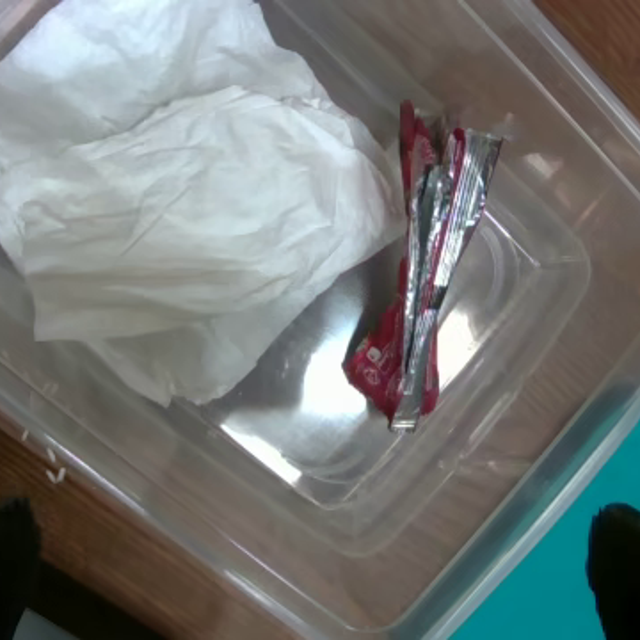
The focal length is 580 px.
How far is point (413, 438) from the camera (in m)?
0.282
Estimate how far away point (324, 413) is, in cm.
27.4
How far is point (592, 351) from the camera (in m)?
0.292
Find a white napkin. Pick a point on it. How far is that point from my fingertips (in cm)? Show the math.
Where the fingertips would meet: at (311, 526), depth ≈ 9.5 cm
White napkin: at (159, 144), depth ≈ 22.5 cm
Ahead = object depth − fingertip depth = 22.5 − 9.5 = 13.0 cm
Right of the fingertips ≈ -6.1 cm
Down from the fingertips ≈ -10.3 cm
Total distance = √(ahead² + right² + down²) = √(13.0² + (-6.1)² + (-10.3)²) = 17.7 cm
